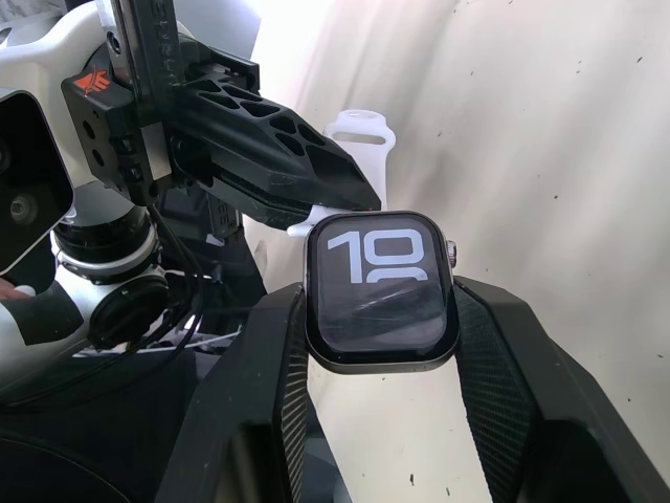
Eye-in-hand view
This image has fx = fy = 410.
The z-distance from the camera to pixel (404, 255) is 9.5 centimetres.
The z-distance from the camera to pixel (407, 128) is 22.0 centimetres.
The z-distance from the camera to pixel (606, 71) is 12.6 centimetres.
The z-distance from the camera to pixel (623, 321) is 10.8 centimetres.
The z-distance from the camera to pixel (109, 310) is 30.0 centimetres.
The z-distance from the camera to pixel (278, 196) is 11.2 centimetres.
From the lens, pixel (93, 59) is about 12.3 centimetres away.
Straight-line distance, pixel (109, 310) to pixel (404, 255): 27.7 centimetres.
